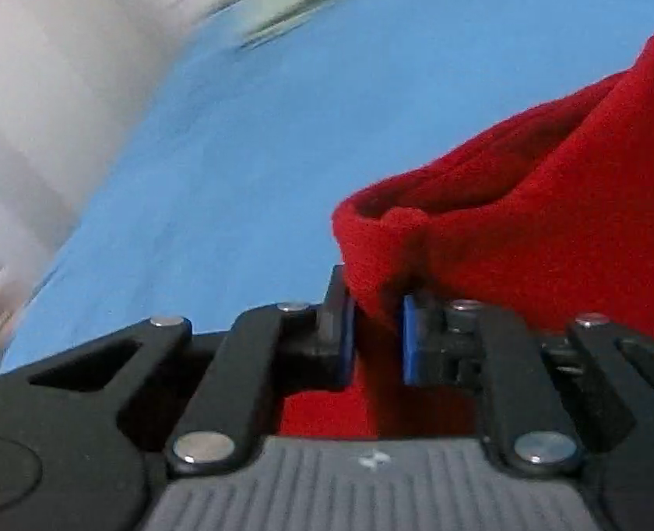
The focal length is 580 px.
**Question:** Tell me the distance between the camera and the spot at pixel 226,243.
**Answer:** It's about 57.6 cm away.

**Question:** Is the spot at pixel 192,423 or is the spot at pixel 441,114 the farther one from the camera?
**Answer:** It's the spot at pixel 441,114.

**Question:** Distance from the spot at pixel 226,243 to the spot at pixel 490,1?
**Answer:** About 40.6 cm apart.

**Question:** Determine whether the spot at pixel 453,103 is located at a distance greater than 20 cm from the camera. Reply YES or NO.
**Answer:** YES

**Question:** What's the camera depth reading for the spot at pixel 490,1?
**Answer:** It's about 60.3 cm away.

